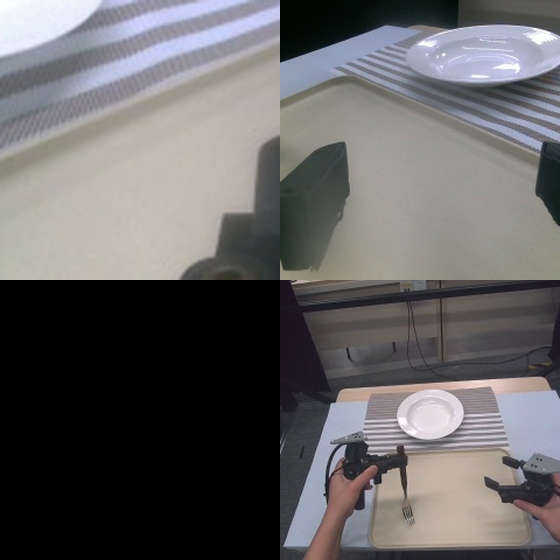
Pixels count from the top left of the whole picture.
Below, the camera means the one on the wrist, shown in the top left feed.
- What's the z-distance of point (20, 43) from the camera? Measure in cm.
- 25.7 centimeters
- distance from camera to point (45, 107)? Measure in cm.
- 28.4 centimeters
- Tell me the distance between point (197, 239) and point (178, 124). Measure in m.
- 0.065 meters
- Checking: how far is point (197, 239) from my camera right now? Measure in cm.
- 25.9 centimeters
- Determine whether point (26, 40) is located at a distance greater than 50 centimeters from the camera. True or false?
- False
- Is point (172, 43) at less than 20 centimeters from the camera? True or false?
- False
